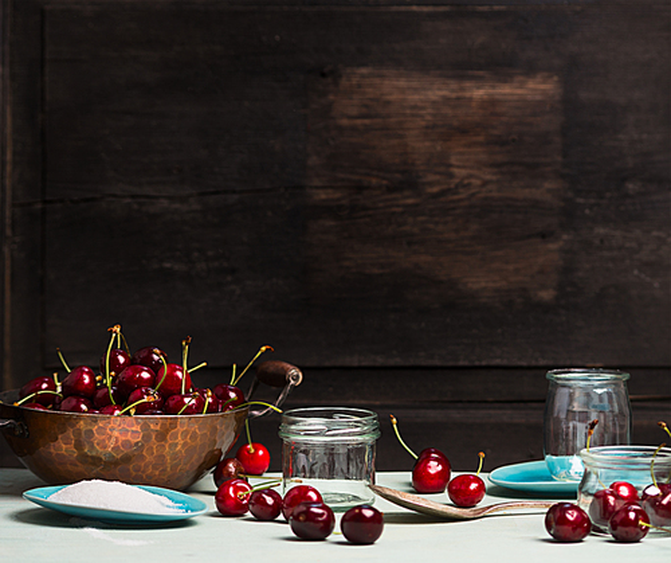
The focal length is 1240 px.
How far does the surface at <138, 386> lie from the point of view of this shot? Answer: Depth: 843 millimetres.
Say the depth of the cherry on table seen at <467, 488>. Answer: The camera is 822 millimetres from the cherry on table seen at <467, 488>.
Quick one: depth of the blue ceramic plate seen at <121, 516>? Answer: Approximately 757 millimetres.
Depth estimate for the scattered cherry seen at <427, 468>, please. Answer: 881 millimetres from the camera.
Tell me the distance from the viewpoint to the wooden spoon. Answer: Estimated at 787 millimetres.
Tell me the distance from the viewpoint to the surface at <185, 468>. Answer: I'd say 837 millimetres.
What's the distance to the glass jar seen at <579, 415> from the camera position? Answer: It's about 851 millimetres away.
Say whether the surface at <666, 474> is located less than 300 millimetres from the camera that shot this. Answer yes or no. Answer: No.
